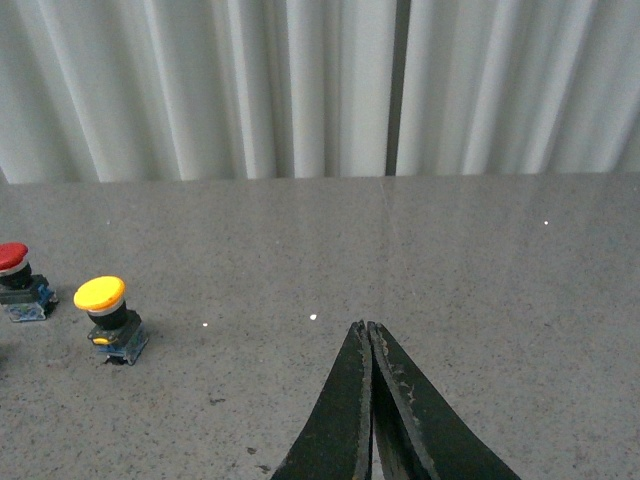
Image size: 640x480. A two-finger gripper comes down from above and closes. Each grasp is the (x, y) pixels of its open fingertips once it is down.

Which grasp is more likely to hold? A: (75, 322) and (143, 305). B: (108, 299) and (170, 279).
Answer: A

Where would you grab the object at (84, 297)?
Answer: [[71, 332], [145, 303]]

